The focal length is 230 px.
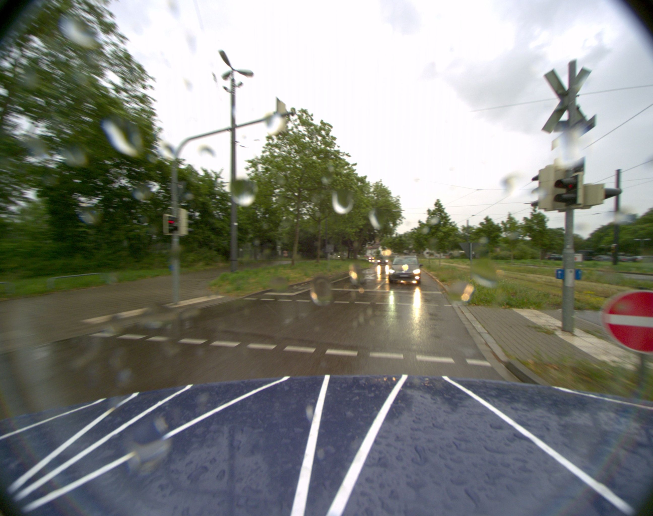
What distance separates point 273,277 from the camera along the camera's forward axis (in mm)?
14185

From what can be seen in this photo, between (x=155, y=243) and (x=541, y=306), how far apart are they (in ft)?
79.8

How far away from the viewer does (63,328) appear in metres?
5.44

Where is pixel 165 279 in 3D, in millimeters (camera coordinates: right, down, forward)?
(-9344, 1061, 13218)

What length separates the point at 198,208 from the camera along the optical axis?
781 inches

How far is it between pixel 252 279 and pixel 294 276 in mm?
3815

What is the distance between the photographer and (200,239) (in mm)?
20006

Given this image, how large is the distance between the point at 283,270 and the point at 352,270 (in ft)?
31.0

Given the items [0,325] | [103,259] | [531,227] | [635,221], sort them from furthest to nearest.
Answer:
[635,221], [531,227], [103,259], [0,325]

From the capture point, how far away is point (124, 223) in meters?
16.7

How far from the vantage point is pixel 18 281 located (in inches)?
411

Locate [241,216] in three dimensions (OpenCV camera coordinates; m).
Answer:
(-9.69, -5.01, 25.80)

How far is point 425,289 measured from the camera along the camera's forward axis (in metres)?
11.5

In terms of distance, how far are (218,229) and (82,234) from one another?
9534mm

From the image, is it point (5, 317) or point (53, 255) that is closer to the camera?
point (5, 317)

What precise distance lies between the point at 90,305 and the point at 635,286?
23034mm

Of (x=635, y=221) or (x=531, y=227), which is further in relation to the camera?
(x=635, y=221)

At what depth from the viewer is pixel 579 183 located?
13.4ft

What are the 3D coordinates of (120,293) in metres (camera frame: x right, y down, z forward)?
(-8.48, 1.35, 9.38)

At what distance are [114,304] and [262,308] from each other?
4926 millimetres

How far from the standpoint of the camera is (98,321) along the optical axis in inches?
237

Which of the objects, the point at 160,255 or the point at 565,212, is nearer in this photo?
the point at 565,212

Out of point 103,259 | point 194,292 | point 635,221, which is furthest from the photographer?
point 635,221
